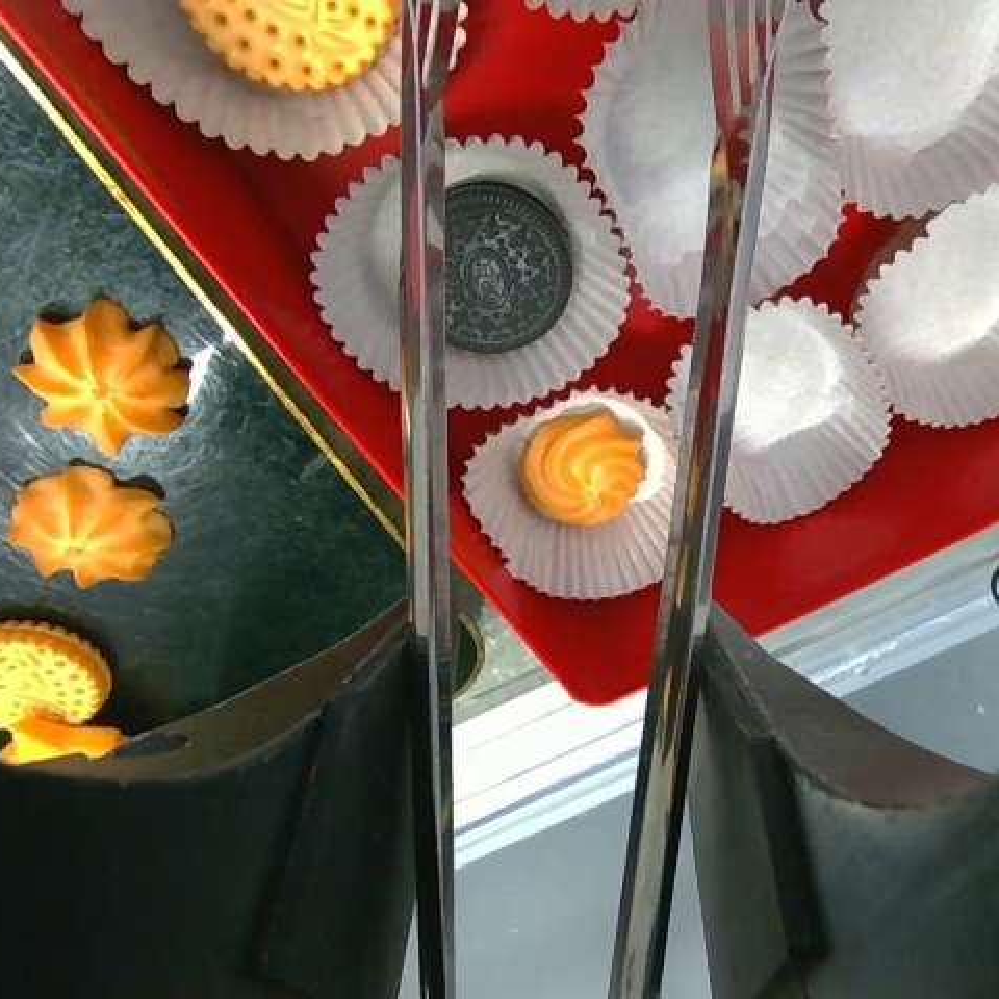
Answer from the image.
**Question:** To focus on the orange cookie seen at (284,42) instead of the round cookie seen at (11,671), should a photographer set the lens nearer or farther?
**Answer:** Nearer

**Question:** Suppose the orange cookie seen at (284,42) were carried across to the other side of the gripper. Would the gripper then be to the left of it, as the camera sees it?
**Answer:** Yes

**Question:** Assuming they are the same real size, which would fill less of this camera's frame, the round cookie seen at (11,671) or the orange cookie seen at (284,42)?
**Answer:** The round cookie

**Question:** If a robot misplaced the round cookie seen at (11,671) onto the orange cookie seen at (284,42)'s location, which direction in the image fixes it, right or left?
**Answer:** Left

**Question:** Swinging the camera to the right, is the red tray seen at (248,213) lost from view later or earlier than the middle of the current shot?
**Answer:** Earlier

